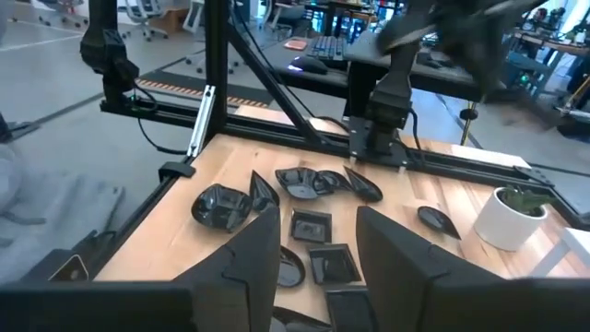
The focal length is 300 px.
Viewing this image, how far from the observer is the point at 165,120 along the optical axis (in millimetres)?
683

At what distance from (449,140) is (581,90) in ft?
6.512

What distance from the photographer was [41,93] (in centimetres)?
259.2

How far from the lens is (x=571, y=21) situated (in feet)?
11.816

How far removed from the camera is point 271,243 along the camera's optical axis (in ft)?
0.259

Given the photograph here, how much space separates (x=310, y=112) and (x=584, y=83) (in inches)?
165.85

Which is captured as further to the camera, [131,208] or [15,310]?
[131,208]

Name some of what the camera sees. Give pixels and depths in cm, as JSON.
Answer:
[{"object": "green plant", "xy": [512, 217], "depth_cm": 44.7}]

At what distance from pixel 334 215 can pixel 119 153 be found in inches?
76.64

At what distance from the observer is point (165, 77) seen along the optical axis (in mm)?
3336

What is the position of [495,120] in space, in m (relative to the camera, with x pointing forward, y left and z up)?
(3.475, -2.380, 0.561)

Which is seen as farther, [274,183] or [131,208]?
[274,183]

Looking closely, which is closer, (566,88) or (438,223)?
(438,223)

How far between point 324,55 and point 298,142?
1.630ft

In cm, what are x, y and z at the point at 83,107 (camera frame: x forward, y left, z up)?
(248.2, 175.1, 50.9)

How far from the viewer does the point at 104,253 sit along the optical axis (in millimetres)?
374

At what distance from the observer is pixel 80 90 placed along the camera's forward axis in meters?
2.748

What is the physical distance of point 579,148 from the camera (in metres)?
3.090
